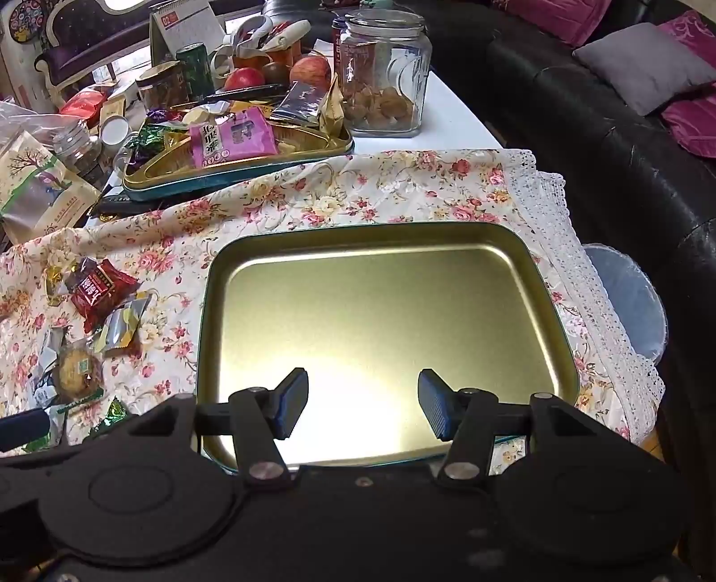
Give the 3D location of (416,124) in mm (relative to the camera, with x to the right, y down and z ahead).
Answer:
(76, -255, 454)

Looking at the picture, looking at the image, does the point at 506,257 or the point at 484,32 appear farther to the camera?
the point at 484,32

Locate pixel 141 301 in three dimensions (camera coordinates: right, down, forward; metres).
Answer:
(-0.230, 0.008, 0.286)

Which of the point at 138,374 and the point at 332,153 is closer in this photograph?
the point at 138,374

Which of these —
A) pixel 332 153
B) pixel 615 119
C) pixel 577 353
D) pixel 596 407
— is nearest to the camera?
pixel 596 407

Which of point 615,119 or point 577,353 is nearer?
point 577,353

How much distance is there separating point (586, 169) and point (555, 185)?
0.323m

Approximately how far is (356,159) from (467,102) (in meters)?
0.861

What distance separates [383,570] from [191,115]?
0.484 meters

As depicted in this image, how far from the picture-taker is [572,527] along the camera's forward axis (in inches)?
1.41

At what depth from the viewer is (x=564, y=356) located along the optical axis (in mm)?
252

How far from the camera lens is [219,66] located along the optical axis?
0.533m

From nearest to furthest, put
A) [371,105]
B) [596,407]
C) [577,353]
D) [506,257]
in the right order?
[596,407] → [577,353] → [506,257] → [371,105]

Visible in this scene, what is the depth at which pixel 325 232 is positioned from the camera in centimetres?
31.0

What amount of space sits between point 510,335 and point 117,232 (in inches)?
17.16

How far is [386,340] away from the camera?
0.928 feet

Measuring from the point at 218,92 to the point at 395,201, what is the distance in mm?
476

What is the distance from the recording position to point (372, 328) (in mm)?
288

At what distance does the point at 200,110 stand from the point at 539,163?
825 millimetres

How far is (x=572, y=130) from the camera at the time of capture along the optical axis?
59.5 centimetres

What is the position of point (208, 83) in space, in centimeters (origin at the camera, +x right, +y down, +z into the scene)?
(-28.6, -38.1, 46.5)

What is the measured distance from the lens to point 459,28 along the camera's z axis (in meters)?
0.752

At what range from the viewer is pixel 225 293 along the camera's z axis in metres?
0.297
